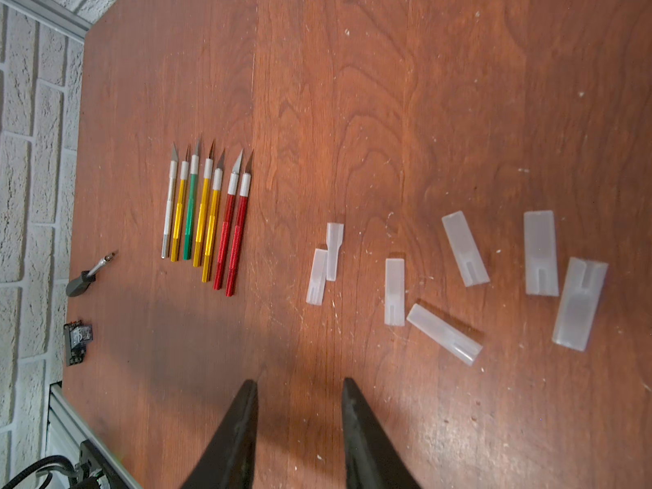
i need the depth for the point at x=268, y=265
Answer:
Approximately 0.248 m.
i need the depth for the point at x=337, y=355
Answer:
Approximately 0.211 m.
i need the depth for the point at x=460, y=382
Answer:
Approximately 0.172 m.
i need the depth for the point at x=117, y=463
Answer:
Approximately 0.378 m.
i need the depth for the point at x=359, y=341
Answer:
Approximately 0.203 m.
